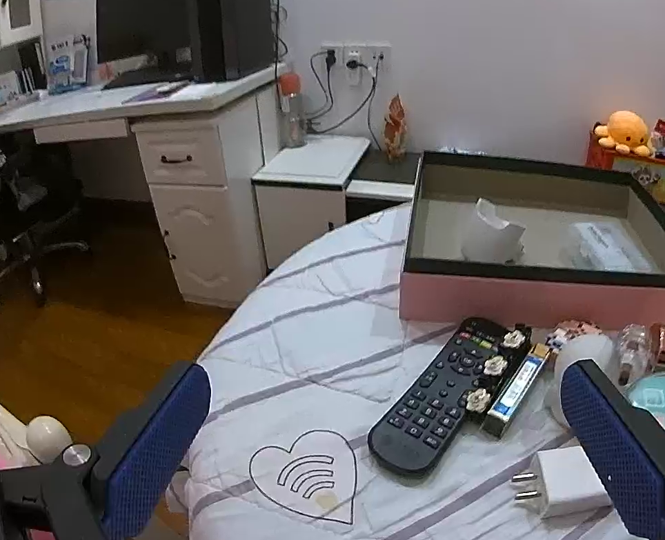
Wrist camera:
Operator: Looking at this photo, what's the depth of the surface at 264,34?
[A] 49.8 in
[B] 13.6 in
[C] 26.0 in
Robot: [A]
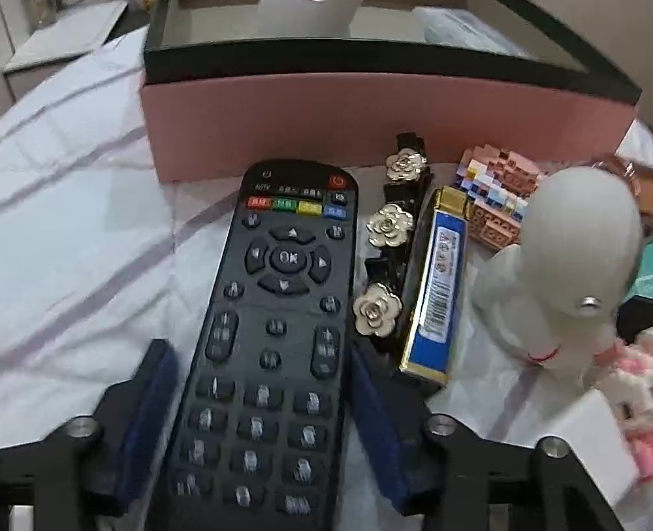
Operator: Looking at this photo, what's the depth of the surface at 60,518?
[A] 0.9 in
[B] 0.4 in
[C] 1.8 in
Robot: [C]
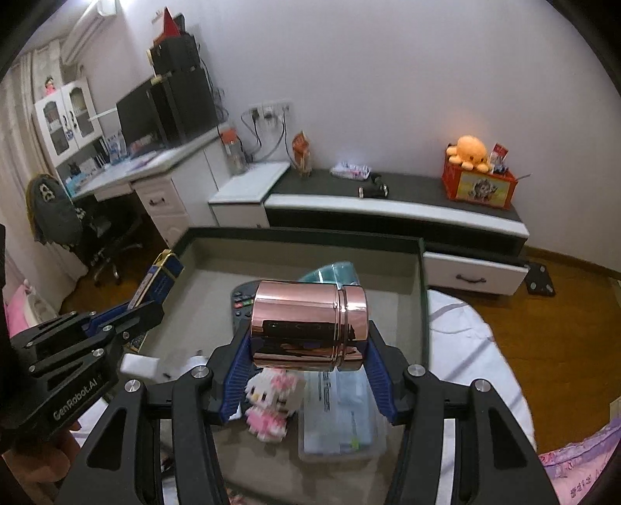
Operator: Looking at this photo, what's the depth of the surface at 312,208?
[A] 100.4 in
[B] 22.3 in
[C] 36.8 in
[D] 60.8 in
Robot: [C]
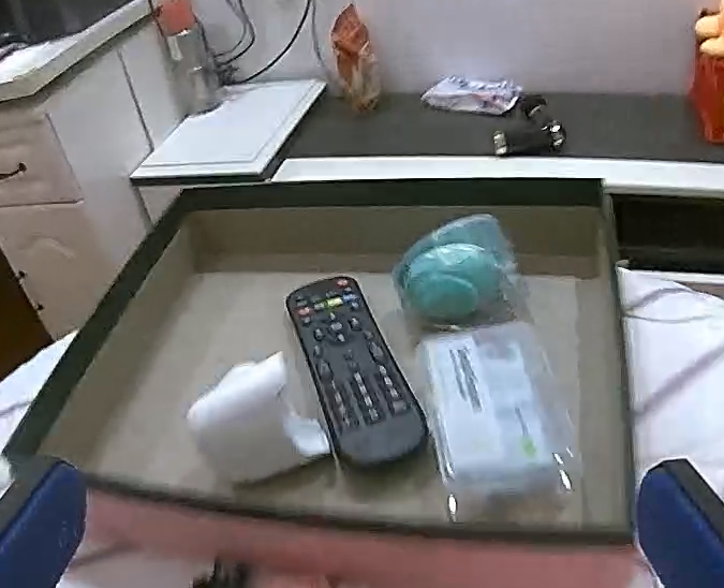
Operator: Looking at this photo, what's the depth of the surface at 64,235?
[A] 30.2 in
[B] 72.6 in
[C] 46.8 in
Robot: [C]
